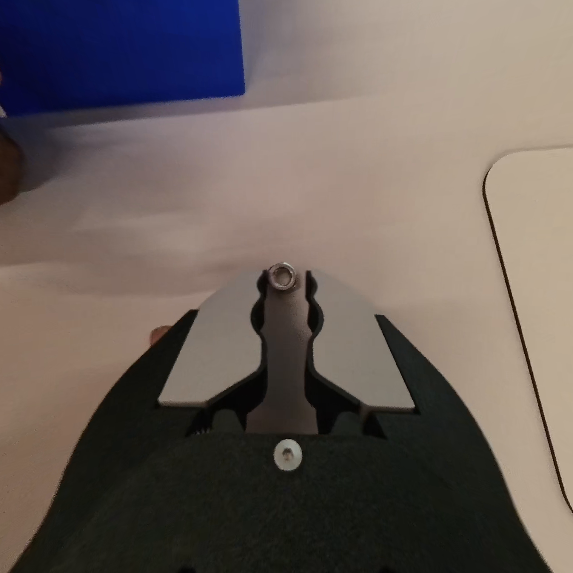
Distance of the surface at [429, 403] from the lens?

6.2cm.

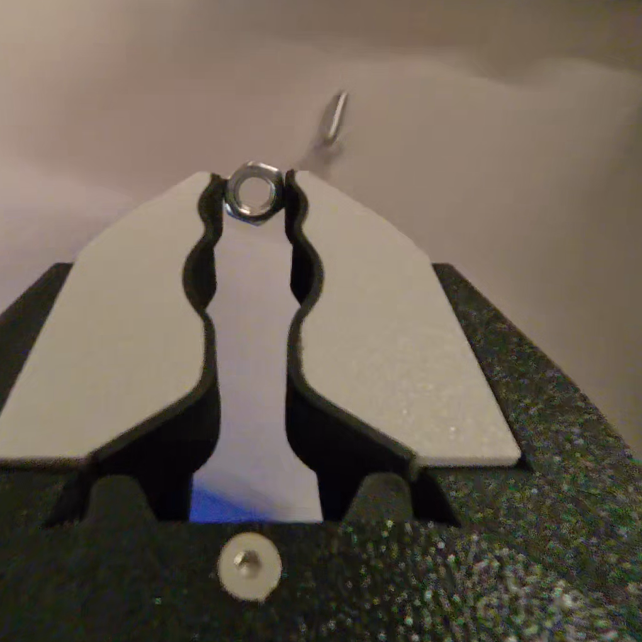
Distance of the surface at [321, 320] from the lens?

8.7cm.

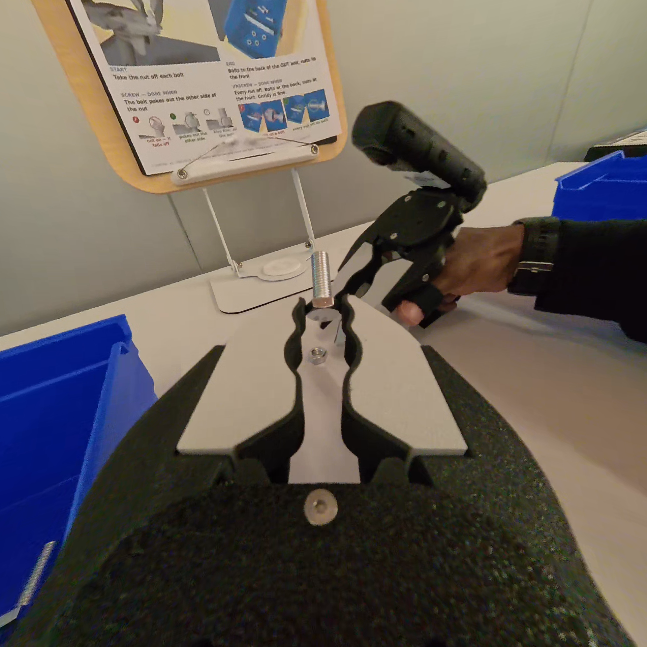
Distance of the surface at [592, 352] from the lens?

22.5cm.

